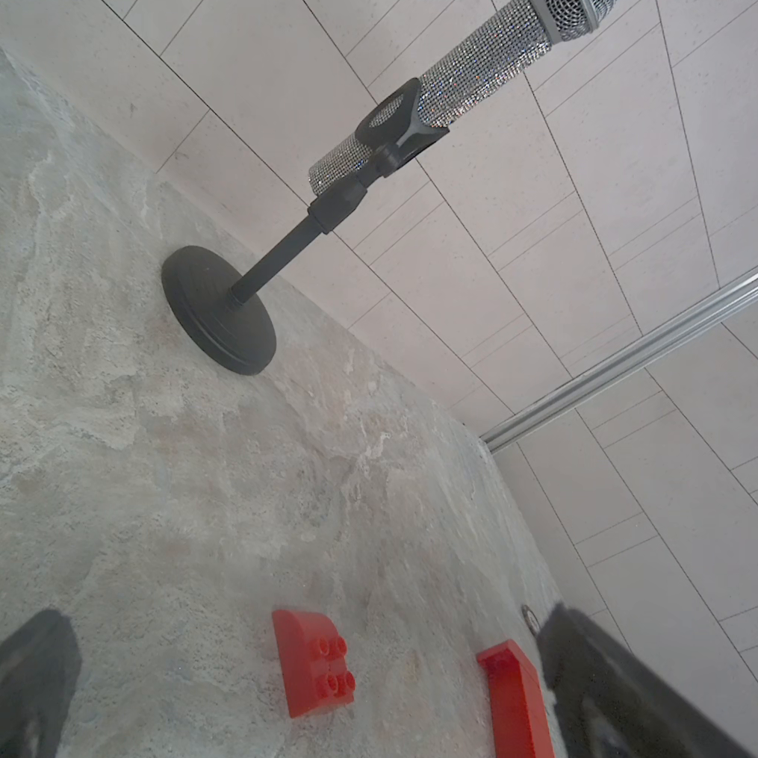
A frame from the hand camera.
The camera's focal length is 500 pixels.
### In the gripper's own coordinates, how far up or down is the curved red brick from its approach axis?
Down by 157mm.

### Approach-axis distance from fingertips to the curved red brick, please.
91mm.

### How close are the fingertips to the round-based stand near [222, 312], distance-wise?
291mm.

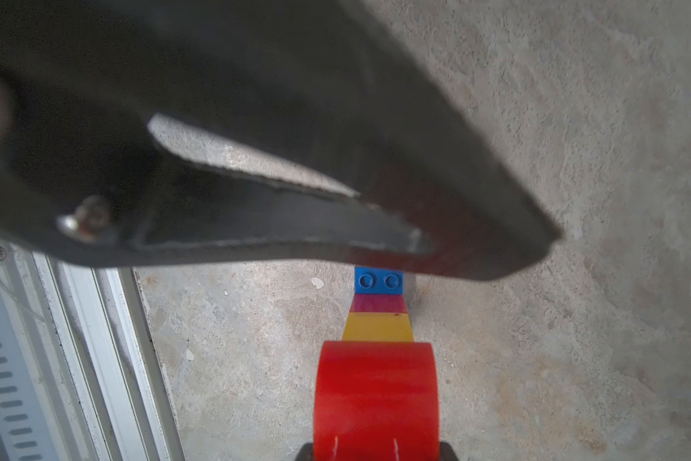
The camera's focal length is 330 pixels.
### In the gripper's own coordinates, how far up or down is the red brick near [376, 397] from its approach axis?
Up by 24mm.

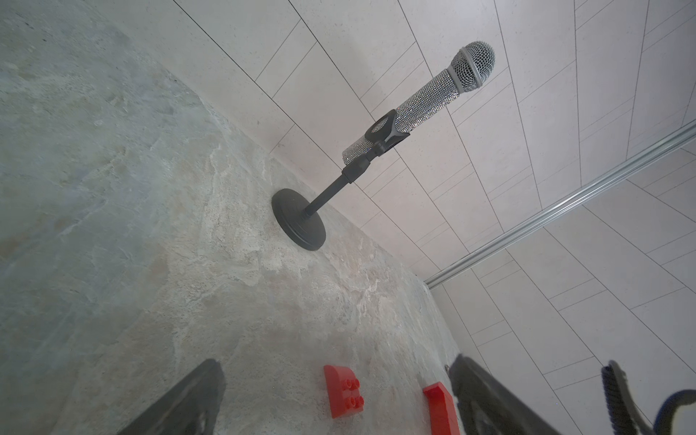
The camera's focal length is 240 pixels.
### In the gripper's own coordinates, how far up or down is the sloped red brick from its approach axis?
Down by 160mm.

